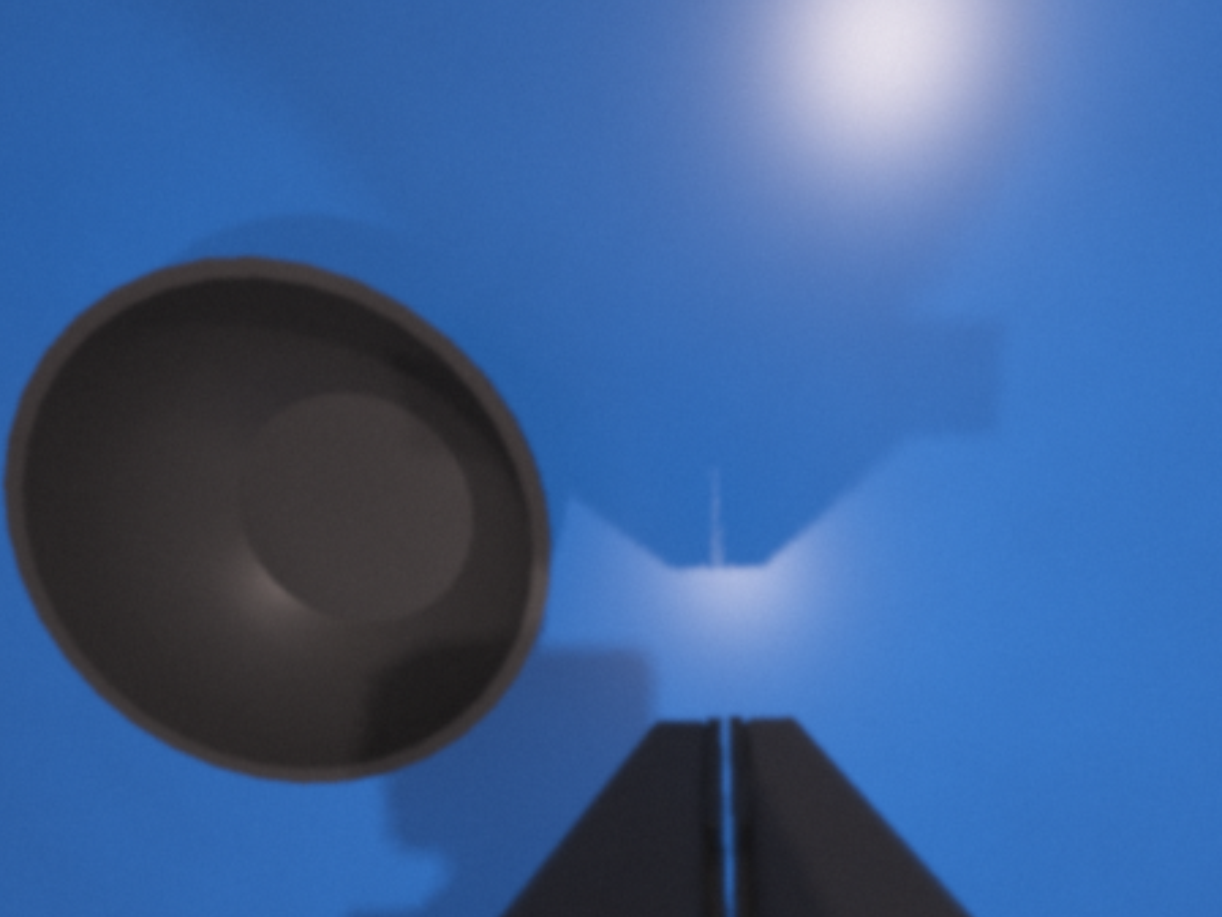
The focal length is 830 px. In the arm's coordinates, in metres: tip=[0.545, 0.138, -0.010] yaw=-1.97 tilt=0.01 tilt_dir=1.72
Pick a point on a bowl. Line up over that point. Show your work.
Bowl: pixel (278, 521)
Going straight down, the gripper lands at: (724, 611)
Offset right in the picture ≈ -0.090 m
Offset up in the picture ≈ 0.023 m
Picture right, in the arm's axes = (cos(yaw), sin(yaw)) = (cos(-1.97), sin(-1.97)) = (-0.389, -0.921)
Picture up, in the arm's axes = (-sin(yaw), cos(yaw)) = (0.921, -0.389)
Move = offset right × picture right + offset up × picture up = -0.090 × (-0.389, -0.921) + 0.023 × (0.921, -0.389) = (0.056, 0.074) m
Target = tip + move = (0.545, 0.138) + (0.056, 0.074) = (0.601, 0.212) m
Distance to move = √(0.056² + 0.074²) = 0.093 m
Already lined up (within 0.02 m)? 0.093 ≥ 0.02, so no
